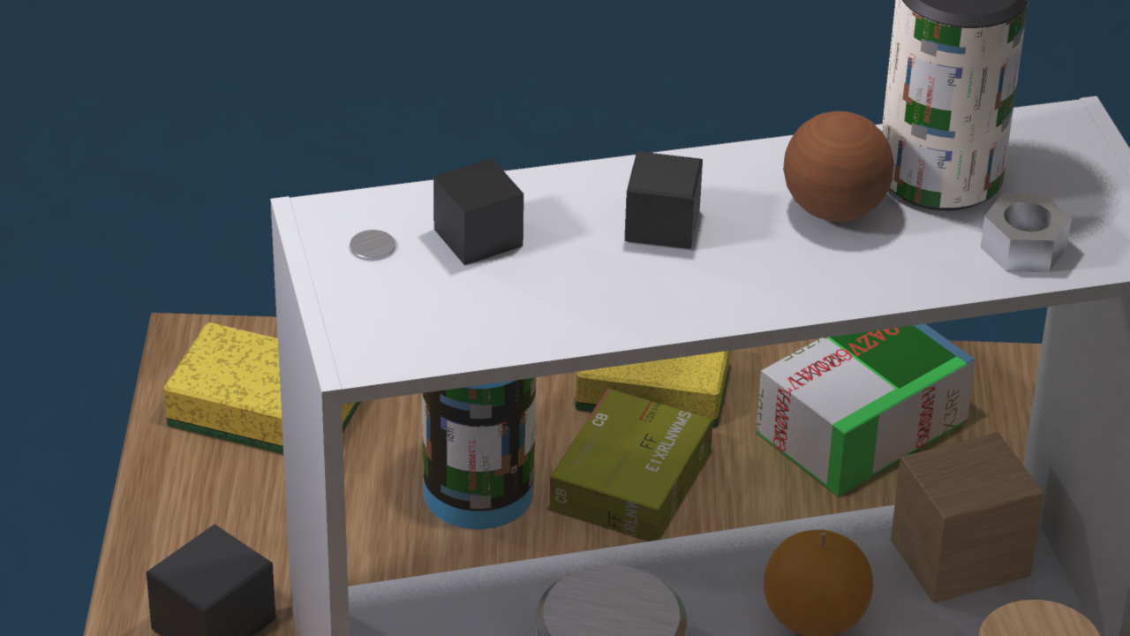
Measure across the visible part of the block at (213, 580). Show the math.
True size ≈ 7.1 cm
Opposite edges: (147, 584), (272, 577)
Size in the image = √((272 - 147)² + (584 - 577)²) = 125 px
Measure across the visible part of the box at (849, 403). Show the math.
True size ≈ 12.7 cm
Opposite edges: (775, 447), (953, 344)
Size in the image = √((953 - 775)² + (447 - 344)²) = 206 px
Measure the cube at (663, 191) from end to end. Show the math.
True size ≈ 4.7 cm
Opposite edges: (657, 245), (668, 155)
Size in the image = √((668 - 657)² + (245 - 155)²) = 91 px
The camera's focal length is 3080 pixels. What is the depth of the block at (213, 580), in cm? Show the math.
Depth = focal length × true size / size in the image = 3080 × 7.1 / 125 = 174.9 cm
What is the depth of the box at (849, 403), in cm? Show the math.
Depth = focal length × true size / size in the image = 3080 × 12.7 / 206 = 189.9 cm
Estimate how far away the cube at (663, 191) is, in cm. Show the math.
Depth = focal length × true size / size in the image = 3080 × 4.7 / 91 = 159.1 cm
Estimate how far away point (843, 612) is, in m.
1.73
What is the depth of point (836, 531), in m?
1.83
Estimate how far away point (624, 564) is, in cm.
180.7
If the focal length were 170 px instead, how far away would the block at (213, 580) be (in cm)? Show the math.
Depth = focal length × true size / size in the image = 170 × 7.1 / 125 = 9.7 cm
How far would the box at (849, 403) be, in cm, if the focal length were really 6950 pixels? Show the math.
Depth = focal length × true size / size in the image = 6950 × 12.7 / 206 = 428.5 cm
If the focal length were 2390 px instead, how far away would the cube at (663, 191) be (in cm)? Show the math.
Depth = focal length × true size / size in the image = 2390 × 4.7 / 91 = 123.4 cm
